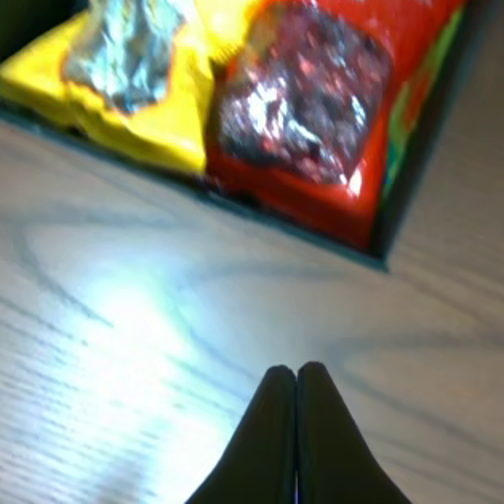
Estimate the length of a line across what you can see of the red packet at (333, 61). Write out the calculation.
Actual size ≈ 7.2 cm
Edges: (253, 25), (399, 91)
Size in the image = √((399 − 253)² + (91 − 25)²) = 160 px
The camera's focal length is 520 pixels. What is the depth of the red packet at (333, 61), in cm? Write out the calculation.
Depth = focal length × actual size / size in the image = 520 × 7.2 / 160 = 23.4 cm
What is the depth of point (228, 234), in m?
0.290
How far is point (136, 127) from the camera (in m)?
0.229
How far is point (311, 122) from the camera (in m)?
0.231
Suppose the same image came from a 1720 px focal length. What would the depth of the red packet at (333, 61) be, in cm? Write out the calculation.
Depth = focal length × actual size / size in the image = 1720 × 7.2 / 160 = 77.4 cm
